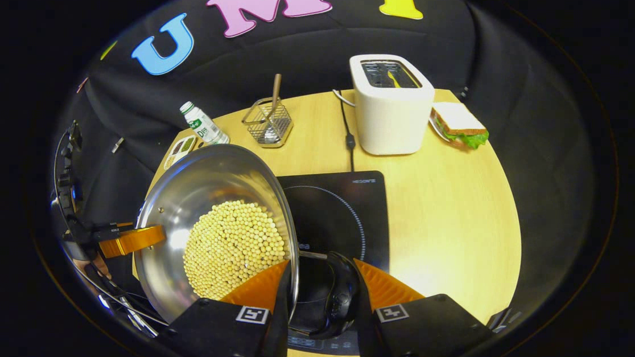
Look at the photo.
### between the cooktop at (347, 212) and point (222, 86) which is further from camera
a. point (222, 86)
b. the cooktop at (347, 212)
a

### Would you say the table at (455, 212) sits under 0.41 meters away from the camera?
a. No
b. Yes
b

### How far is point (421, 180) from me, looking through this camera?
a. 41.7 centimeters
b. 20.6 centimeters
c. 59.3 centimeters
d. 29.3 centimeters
d

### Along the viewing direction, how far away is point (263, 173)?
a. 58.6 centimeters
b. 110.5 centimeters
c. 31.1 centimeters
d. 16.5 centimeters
d

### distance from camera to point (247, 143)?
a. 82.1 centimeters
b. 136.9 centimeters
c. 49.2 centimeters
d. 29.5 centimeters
c

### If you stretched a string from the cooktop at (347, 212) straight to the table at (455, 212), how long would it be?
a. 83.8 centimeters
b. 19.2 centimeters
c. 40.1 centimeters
b

